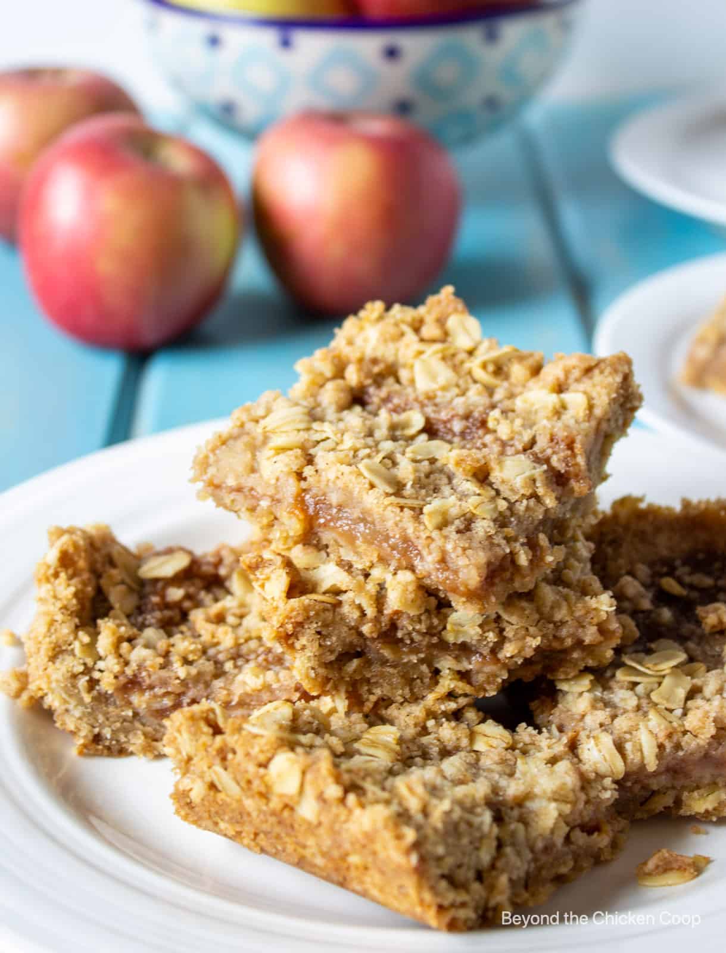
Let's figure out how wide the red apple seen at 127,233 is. Approximately 7.5 centimeters.
